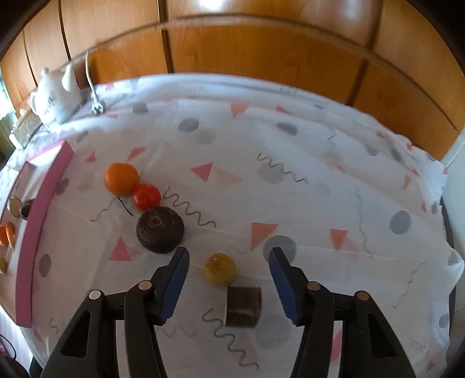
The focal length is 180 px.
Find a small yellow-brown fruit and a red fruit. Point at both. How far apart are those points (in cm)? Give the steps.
Small yellow-brown fruit: at (219, 269), depth ≈ 12.6 cm
Red fruit: at (147, 197), depth ≈ 15.7 cm
Gap in the image plane ≈ 8.9 cm
Depth gap = 15.7 − 12.6 = 3.1 cm
Distance = √(gap in the image plane² + depth gap²) = √(8.9² + 3.1²) = 9.4 cm
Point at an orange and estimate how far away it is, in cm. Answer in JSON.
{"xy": [121, 178], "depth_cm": 15.6}
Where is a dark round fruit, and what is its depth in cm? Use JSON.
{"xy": [160, 229], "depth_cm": 13.9}
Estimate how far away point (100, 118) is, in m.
0.235
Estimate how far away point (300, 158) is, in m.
0.204
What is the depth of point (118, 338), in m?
0.101
